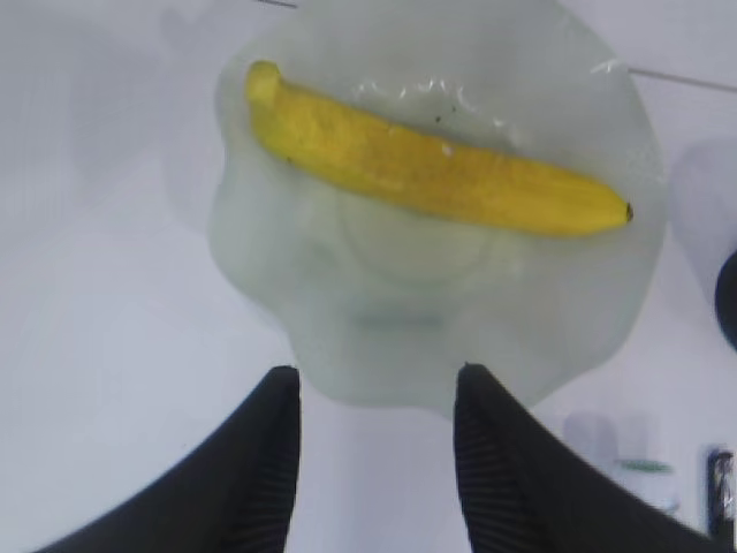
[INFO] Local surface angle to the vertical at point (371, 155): 87°
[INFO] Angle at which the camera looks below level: 76°
